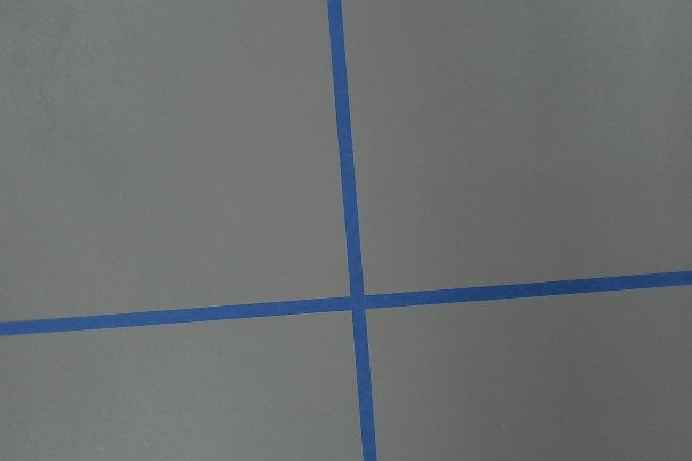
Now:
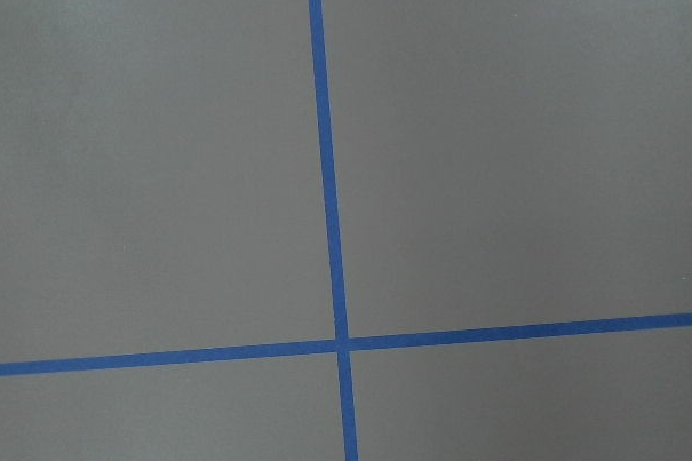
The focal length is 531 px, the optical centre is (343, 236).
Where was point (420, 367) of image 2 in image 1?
[441, 326]
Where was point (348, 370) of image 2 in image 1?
[364, 329]
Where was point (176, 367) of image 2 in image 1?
[179, 327]
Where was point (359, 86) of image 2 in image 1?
[378, 22]
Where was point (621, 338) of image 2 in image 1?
[654, 294]
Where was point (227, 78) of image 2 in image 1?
[233, 12]
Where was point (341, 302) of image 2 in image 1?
[357, 257]
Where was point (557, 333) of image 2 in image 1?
[587, 289]
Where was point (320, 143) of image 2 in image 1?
[335, 84]
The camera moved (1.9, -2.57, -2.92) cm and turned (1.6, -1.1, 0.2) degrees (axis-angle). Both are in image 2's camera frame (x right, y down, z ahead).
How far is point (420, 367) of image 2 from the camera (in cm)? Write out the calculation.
In image 1: (441, 326)
Lens distortion: small
Corrected for the turn = (441, 326) rotated by (-1.6, 1.1, -0.2) degrees = (452, 341)
Shift in x = 452 - 420 = 32 px
Pixels from centre = 452 - 343 = 109 px
Depth = (focal length · move right - pixels from centre · move ahead) / shift = (531 · 1.9 - 109 · (-2.92)) / 32 = (1008.9 - (-318.28)) / 32 = 1327.18 / 32 = 41.5 cm
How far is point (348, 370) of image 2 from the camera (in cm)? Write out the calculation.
In image 1: (364, 329)
Lens distortion: small
Corrected for the turn = (364, 329) rotated by (-1.6, 1.1, -0.2) degrees = (375, 344)
Shift in x = 375 - 348 = 27 px
Pixels from centre = 375 - 343 = 32 px
Depth = (focal length · move right - pixels from centre · move ahead) / shift = (531 · 1.9 - 32 · (-2.92)) / 27 = (1008.9 - (-93.44)) / 27 = 1102.34 / 27 = 40.8 cm
